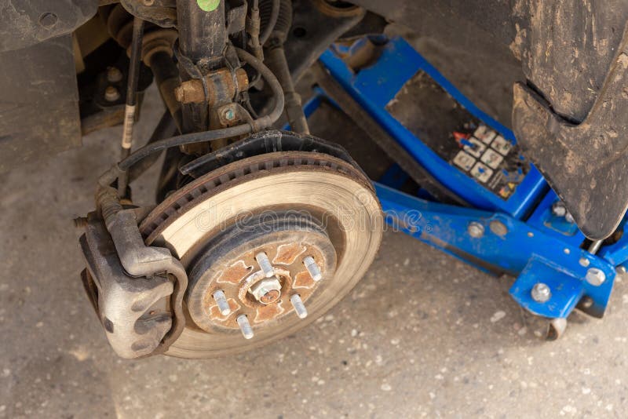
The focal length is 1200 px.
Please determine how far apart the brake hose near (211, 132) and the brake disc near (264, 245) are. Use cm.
13.9 cm
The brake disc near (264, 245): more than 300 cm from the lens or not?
no
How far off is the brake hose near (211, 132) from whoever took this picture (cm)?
128.7 cm
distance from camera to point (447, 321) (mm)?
1684 mm
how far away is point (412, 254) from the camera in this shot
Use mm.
1745 mm
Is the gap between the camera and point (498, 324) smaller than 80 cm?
no
